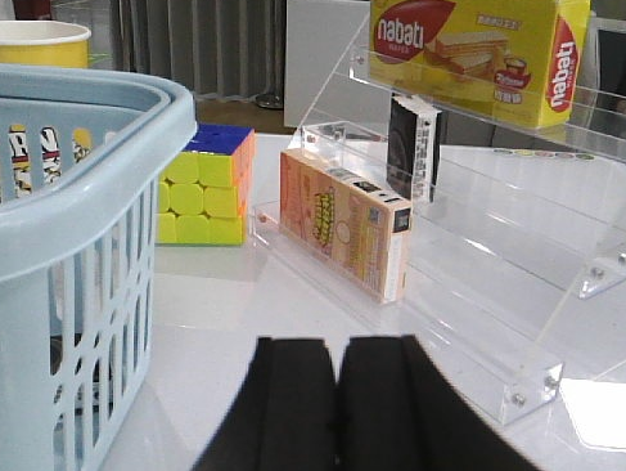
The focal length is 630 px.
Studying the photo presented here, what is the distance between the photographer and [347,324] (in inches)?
18.72

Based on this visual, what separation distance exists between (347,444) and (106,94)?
0.326 metres

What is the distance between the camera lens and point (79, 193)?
20.9 cm

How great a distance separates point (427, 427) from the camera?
8.4 cm

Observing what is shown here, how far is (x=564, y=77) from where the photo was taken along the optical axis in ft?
1.443

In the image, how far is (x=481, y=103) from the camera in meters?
0.482

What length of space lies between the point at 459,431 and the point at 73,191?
0.164 m

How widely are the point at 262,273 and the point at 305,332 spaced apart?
0.093m

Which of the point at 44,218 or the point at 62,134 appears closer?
the point at 44,218

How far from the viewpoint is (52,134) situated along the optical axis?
37.9 cm

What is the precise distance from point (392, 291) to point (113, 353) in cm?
23.2

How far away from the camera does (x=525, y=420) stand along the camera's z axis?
1.279ft

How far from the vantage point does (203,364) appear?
1.403ft

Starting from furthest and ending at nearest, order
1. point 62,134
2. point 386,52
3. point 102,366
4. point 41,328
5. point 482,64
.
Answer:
point 386,52
point 482,64
point 62,134
point 102,366
point 41,328

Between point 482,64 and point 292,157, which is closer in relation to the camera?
point 482,64

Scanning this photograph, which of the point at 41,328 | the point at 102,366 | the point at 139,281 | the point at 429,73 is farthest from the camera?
the point at 429,73

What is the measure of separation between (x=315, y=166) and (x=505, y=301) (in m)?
0.191

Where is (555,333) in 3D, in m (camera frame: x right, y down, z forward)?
(0.183, 0.074, 0.478)

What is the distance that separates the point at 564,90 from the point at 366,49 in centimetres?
19.7

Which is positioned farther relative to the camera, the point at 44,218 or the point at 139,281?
the point at 139,281

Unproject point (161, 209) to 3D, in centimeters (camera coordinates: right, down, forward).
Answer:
(-13.5, -2.4, 56.6)

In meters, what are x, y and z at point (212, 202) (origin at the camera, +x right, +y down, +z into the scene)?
(-0.089, -0.029, 0.560)

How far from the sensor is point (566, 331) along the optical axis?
0.480 meters
